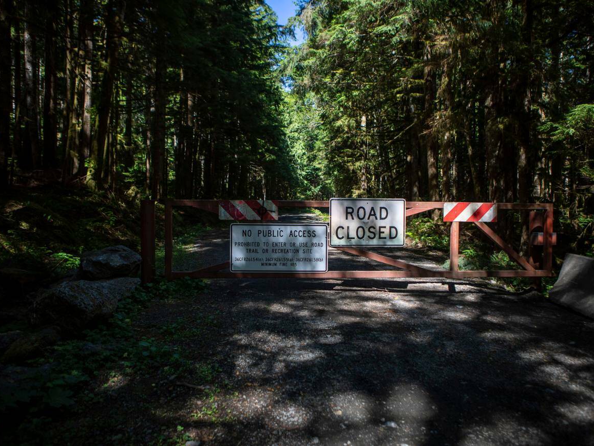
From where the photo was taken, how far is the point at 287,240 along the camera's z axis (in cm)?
587

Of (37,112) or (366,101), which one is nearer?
(37,112)

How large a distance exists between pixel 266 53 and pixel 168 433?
2651 cm

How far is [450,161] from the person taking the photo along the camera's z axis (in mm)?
18061

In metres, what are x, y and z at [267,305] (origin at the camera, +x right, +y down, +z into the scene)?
(-0.44, 1.26, 5.30)

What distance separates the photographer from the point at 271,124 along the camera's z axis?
25675mm

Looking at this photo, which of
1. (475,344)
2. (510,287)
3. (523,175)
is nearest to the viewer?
(475,344)

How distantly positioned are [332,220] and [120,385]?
3.86 m

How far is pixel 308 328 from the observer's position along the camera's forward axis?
4.37m

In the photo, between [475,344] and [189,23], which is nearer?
[475,344]

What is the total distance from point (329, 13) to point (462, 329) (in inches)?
641

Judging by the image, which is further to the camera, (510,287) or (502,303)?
(510,287)

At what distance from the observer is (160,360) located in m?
3.42

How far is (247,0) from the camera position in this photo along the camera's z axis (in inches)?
727

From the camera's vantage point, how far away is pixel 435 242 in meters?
13.5

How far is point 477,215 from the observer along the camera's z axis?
600 cm

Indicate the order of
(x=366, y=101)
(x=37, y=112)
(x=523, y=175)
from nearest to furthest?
(x=523, y=175)
(x=37, y=112)
(x=366, y=101)

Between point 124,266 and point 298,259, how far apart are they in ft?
10.4

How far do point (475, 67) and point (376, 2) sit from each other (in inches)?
169

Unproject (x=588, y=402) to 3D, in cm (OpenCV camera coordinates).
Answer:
(231, 142, 270)

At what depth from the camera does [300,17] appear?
1621cm

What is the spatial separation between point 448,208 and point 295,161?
4625 centimetres

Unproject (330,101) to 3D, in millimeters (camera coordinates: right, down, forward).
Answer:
(2089, -7502, 21555)
